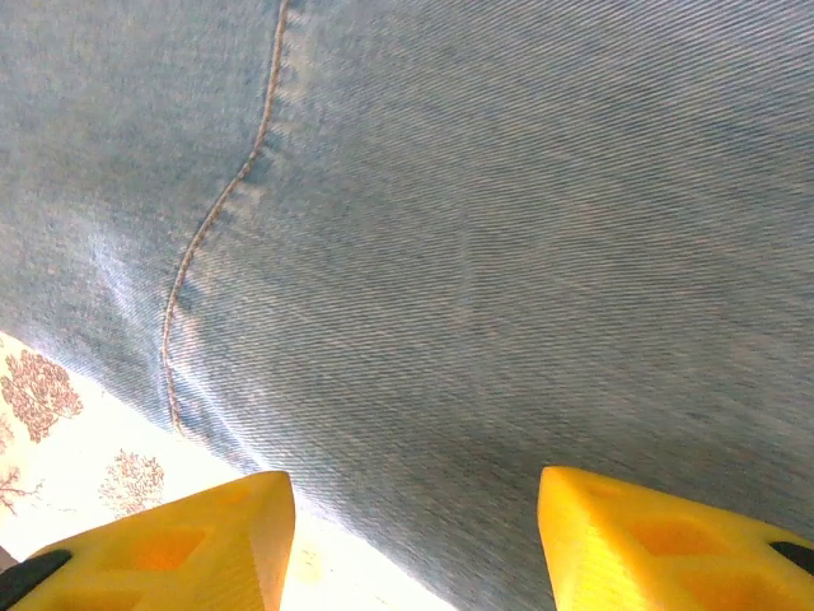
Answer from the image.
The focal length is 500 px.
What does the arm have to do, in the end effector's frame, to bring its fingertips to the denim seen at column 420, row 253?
right by 0.2 cm, up by 2.9 cm and forward by 5.2 cm
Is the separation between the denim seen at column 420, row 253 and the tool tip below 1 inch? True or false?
false
